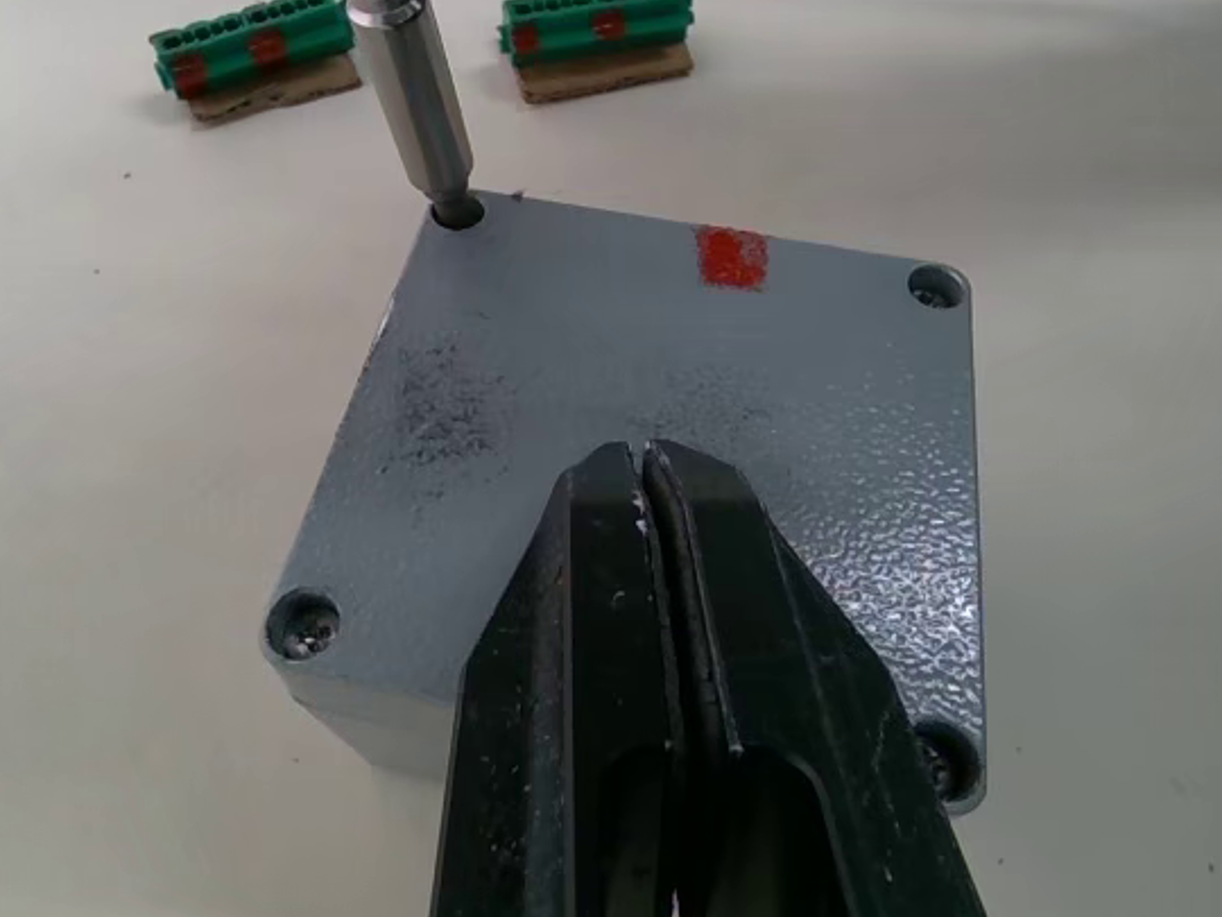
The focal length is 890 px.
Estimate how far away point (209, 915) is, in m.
0.120
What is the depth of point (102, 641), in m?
0.139
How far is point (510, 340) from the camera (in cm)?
11.0
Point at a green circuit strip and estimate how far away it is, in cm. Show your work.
Position in the image: (202, 57)
Edge pixels: (244, 9), (265, 73)
Size in pixels = √((265 - 244)² + (73 - 9)²) = 67 px
Physical size ≈ 1.5 cm
Distance from the camera = focal length · physical size / size in pixels = 890 · 1.5 / 67 = 19.9 cm
